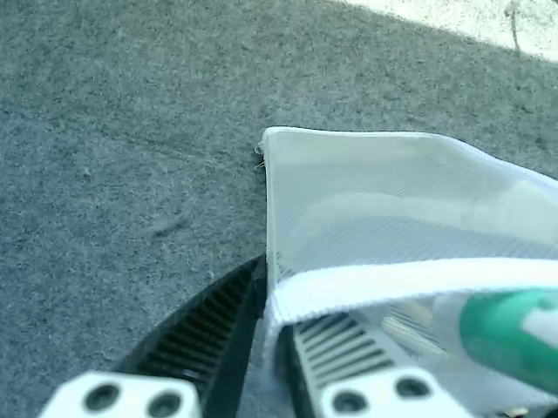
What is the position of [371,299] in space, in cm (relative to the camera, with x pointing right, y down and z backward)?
(2.4, 2.4, -10.4)

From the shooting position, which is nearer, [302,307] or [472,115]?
[302,307]

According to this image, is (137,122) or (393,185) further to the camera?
(137,122)

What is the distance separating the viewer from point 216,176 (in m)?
0.291

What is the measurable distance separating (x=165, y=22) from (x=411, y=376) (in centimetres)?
31.7

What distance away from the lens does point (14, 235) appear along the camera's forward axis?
28.5 cm

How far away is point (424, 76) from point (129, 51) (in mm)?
228

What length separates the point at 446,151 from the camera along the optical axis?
0.284 metres

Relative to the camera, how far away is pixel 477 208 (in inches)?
10.36

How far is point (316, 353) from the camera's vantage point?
89mm

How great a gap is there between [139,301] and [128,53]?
0.189m

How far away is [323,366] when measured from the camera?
85mm

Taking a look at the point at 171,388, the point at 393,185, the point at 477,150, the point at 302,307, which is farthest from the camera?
the point at 477,150

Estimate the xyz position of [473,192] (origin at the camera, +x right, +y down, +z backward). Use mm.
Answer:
(133, -12, -269)

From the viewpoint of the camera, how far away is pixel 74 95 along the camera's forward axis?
11.89 inches

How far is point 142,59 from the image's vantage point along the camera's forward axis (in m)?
0.306

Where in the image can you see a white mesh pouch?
(392, 210)

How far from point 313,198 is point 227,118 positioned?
0.306 ft
